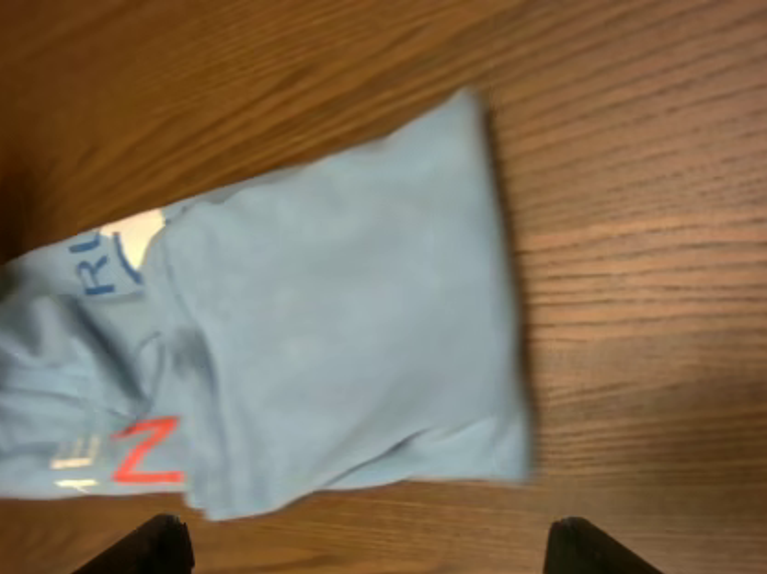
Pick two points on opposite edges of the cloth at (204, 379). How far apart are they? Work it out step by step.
Actual size ≈ 19.9 cm
Endpoints: (181, 202), (223, 518)
Size in the image = sqrt((223 - 181)^2 + (518 - 202)^2) = 319 px
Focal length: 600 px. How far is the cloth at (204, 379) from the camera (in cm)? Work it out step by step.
Distance from the camera = focal length * actual size / size in the image = 600 * 19.9 / 319 = 37.4 cm
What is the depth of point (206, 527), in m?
0.388
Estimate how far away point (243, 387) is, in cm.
35.1
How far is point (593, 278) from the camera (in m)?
0.274
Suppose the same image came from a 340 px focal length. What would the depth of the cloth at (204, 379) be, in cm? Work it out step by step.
Distance from the camera = focal length * actual size / size in the image = 340 * 19.9 / 319 = 21.2 cm
